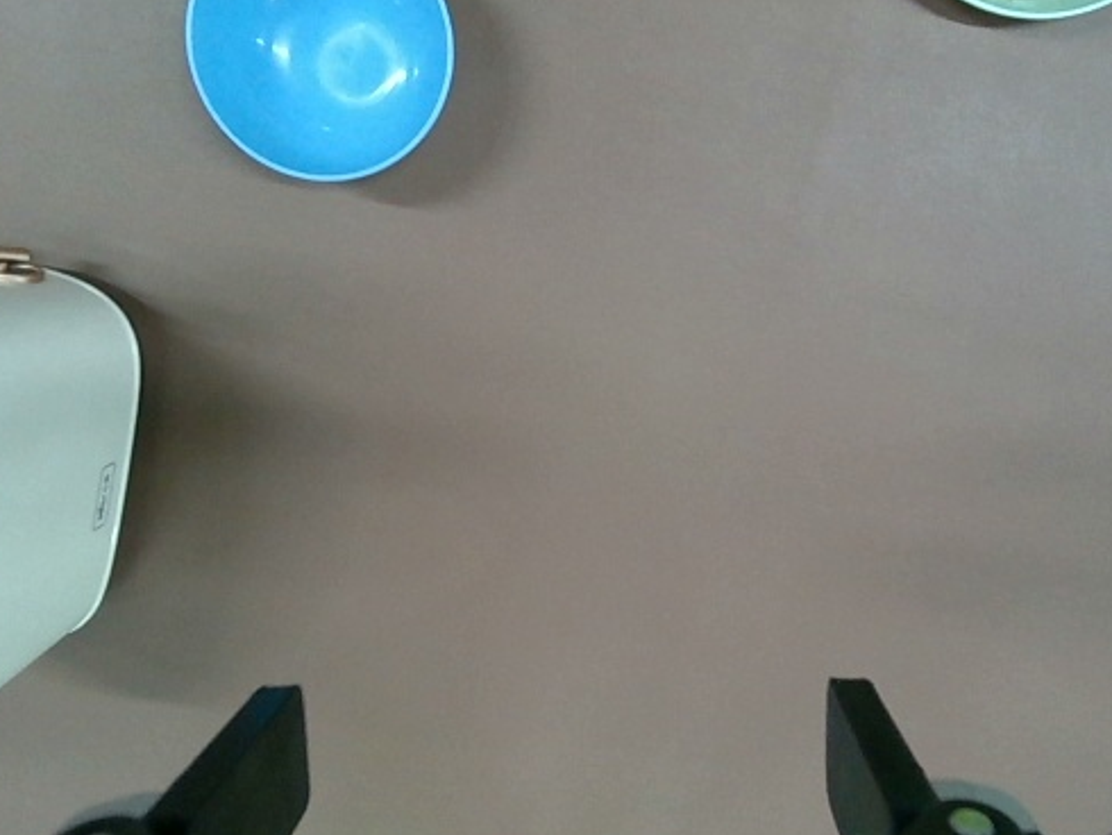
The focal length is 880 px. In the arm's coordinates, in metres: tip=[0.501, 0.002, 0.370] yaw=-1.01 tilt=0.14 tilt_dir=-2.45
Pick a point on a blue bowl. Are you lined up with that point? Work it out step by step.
Blue bowl: at (318, 28)
Where the gripper would land: (597, 328)
Gap right in the image ~ -0.151 m
Gap up in the image ~ 0.174 m
Image right, in the arm's axes = (cos(yaw), sin(yaw)) = (cos(-1.01), sin(-1.01)) = (0.532, -0.847)
Image up, in the arm's axes = (-sin(yaw), cos(yaw)) = (0.847, 0.532)
Move = gap right * image right + gap up * image up = -0.151 * (0.532, -0.847) + 0.174 * (0.847, 0.532) = (0.067, 0.220) m
Goal = tip + move = (0.501, 0.002) + (0.067, 0.220) = (0.568, 0.222) m
Length of the move = sqrt(0.067**2 + 0.220**2) = 0.230 m
Lined up (within 0.02 m)? 0.230 >= 0.02, so no
